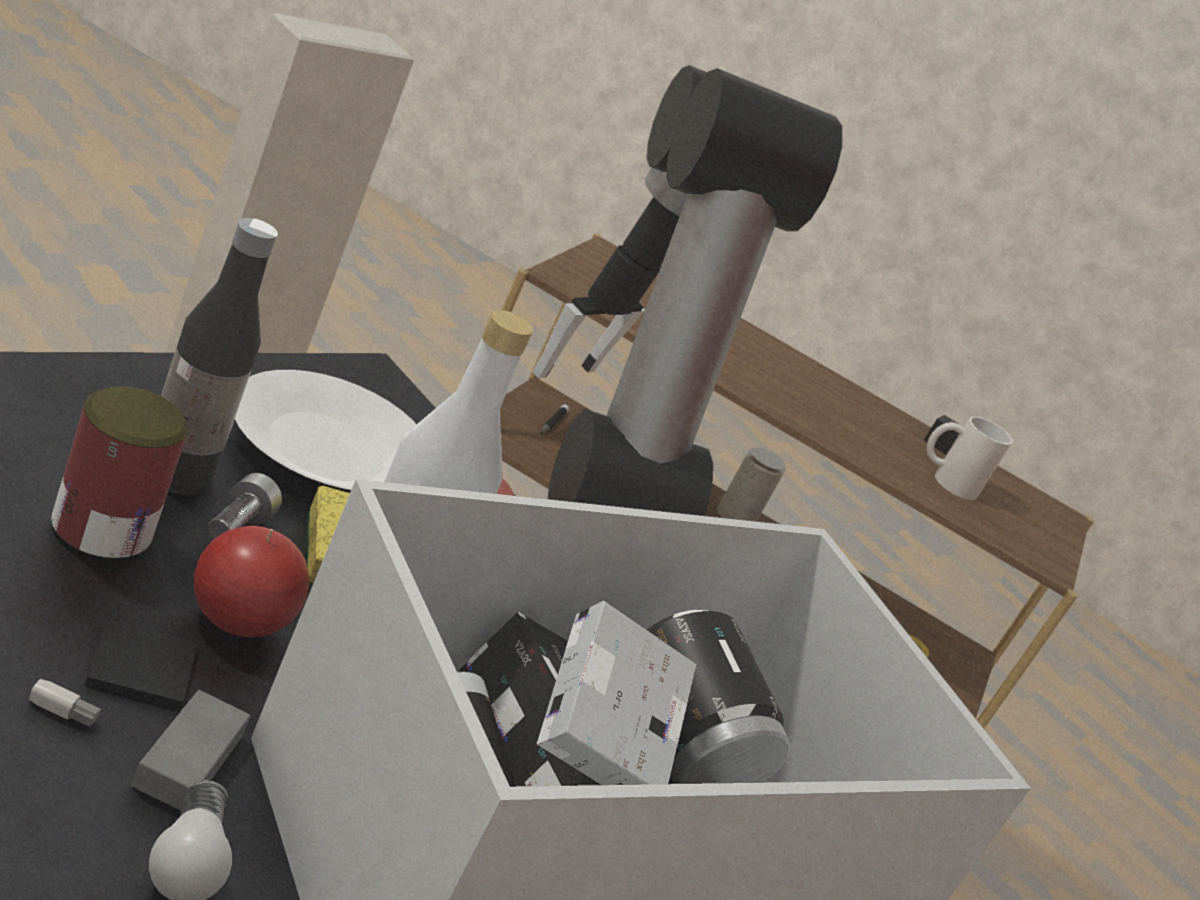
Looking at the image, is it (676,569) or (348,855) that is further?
(676,569)

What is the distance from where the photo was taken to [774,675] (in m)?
1.126

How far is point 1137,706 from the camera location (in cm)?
368.3

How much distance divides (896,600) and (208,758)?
1.606 metres

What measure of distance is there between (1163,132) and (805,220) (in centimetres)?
285.8

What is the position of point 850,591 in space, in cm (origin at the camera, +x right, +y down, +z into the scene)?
(18.0, 10.2, 106.6)

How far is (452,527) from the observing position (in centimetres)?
94.7

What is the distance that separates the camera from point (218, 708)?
0.981 metres

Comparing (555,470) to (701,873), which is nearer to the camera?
(701,873)

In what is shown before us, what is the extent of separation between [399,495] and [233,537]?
20.4 cm

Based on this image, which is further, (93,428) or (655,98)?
(655,98)

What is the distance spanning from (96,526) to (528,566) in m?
0.326

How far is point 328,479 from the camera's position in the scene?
4.240 feet

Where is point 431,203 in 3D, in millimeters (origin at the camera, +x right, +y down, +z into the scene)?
(-502, -735, 4418)

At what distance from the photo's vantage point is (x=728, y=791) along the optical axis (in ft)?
2.613

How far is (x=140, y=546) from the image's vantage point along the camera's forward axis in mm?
1103

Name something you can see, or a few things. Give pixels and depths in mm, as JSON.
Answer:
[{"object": "can", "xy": [118, 472], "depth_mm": 1051}, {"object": "bulb", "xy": [194, 847], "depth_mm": 846}]

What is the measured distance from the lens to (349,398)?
4.609 feet
